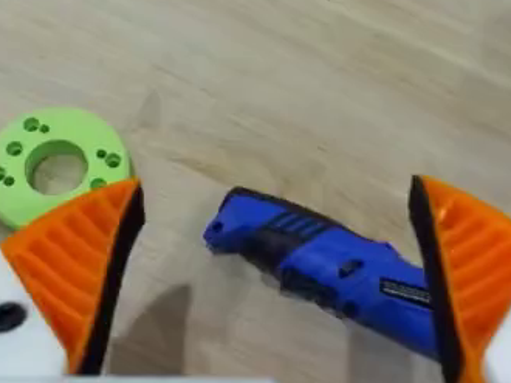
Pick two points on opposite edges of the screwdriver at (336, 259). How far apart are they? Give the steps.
Real size ≈ 5.3 cm
Endpoints: (316, 305), (350, 230)
Size in pixels = √((350 − 316)² + (305 − 230)²) = 82 px
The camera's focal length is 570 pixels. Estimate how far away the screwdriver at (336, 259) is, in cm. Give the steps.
Distance = focal length × real size ÷ size in pixels = 570 × 5.3 ÷ 82 = 36.8 cm
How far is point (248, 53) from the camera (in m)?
0.442
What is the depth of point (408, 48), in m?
0.472
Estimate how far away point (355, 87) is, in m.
0.446
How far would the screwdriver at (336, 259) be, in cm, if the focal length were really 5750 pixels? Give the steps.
Distance = focal length × real size ÷ size in pixels = 5750 × 5.3 ÷ 82 = 371.6 cm
